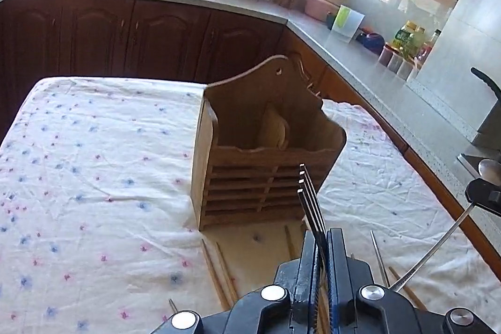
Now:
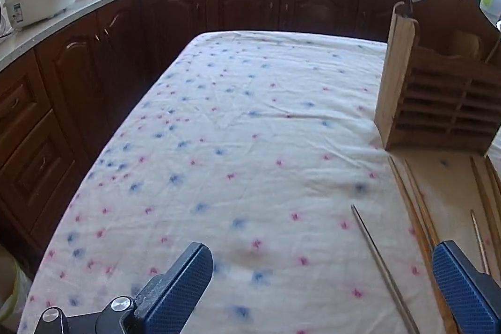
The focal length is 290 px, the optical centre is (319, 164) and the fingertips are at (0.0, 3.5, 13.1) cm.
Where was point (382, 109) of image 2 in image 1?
[194, 190]
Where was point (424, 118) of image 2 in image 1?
[232, 203]
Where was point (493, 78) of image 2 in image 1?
[302, 160]
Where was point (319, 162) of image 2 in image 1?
[137, 254]
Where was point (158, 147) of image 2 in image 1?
[5, 244]
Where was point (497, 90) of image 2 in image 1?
[306, 170]
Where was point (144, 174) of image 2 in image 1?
[1, 276]
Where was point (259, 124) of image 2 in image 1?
[84, 211]
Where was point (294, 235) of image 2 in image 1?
[127, 332]
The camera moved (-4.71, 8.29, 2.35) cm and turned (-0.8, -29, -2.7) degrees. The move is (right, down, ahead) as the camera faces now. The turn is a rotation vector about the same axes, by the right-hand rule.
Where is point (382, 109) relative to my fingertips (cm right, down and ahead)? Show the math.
In image 1: (194, 190)
Lens distortion: small
With the camera's turn undone = (194, 190) rotated by (0.8, 29, 2.7) degrees = (347, 182)
Disparity in y = 182 - 109 = 73 px
Pixels from centre = 182 - 164 = 18 px
Depth = (focal length · move down - pixels from centre · move ahead) / disparity = (290 · 8.29 - 18 · 2.35) / 73 = (2404.1 - 42.3) / 73 = 2361.8 / 73 = 32.4 cm
Right of the camera ≈ 7.2 cm
Down from the camera ≈ -6.4 cm
Offset = (right, down, depth) - fingertips = (7.2, -6.4, 32.4) - (0.0, 3.5, 13.1) = (7.2, -9.9, 19.3) cm
Is that point where the fingertips would close? no
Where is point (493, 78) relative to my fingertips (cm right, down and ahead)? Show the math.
In image 1: (302, 160)
Lens distortion: too large to triangulate
Depth by eye ≈ 24.7 cm
Right of the camera ≈ 17.7 cm
Down from the camera ≈ -8.8 cm
Offset = (right, down, depth) - fingertips = (17.7, -8.8, 24.7) - (0.0, 3.5, 13.1) = (17.7, -12.3, 11.6) cm
Is that point where the fingertips would close? no
